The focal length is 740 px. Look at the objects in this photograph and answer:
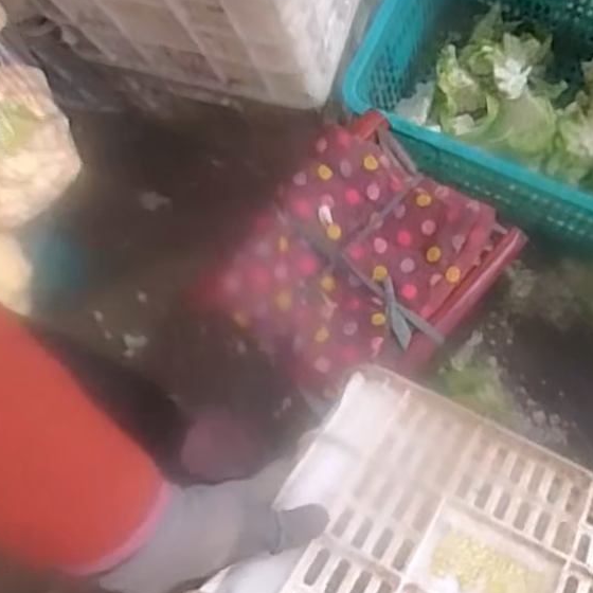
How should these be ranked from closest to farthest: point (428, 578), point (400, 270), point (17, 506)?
point (17, 506) → point (428, 578) → point (400, 270)

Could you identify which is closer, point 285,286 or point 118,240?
point 285,286

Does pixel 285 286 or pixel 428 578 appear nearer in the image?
pixel 428 578

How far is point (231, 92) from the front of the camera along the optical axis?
0.938 m

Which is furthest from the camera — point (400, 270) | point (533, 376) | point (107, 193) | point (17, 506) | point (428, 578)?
point (107, 193)

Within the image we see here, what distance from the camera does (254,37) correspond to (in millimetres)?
768

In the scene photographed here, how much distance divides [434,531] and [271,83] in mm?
551

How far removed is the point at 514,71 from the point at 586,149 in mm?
157

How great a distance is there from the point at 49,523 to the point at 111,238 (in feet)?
2.545

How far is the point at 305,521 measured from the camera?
0.519 meters

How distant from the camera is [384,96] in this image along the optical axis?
103.5 centimetres

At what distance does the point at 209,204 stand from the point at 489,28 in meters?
0.520

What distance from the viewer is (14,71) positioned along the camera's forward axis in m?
0.771

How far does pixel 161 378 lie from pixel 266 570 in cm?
67.5

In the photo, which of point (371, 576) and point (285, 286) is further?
point (285, 286)

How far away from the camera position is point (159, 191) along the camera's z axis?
3.880 ft

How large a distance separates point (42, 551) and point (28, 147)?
1.418 ft

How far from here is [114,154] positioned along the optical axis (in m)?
1.209

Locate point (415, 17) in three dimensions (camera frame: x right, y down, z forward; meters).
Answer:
(0.169, -0.399, 1.015)

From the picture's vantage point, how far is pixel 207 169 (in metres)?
1.164

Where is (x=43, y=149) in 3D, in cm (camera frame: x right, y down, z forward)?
(-23.8, -14.6, 76.5)

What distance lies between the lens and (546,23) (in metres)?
1.092

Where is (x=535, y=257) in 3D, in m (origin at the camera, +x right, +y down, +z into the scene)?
(0.361, -0.058, 1.076)
